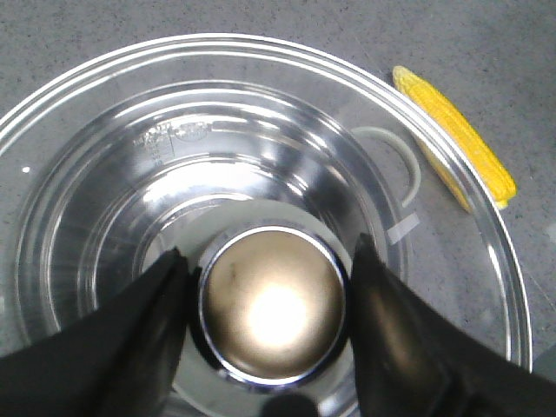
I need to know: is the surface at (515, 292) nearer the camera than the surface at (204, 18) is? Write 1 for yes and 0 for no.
1

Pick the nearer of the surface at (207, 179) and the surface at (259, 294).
the surface at (259, 294)

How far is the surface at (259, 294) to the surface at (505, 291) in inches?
4.8 inches

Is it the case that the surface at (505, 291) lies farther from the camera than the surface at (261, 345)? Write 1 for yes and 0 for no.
1

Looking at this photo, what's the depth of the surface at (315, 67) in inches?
8.9 inches

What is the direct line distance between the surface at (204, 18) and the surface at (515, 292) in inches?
17.2 inches

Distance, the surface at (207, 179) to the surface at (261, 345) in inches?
9.1 inches

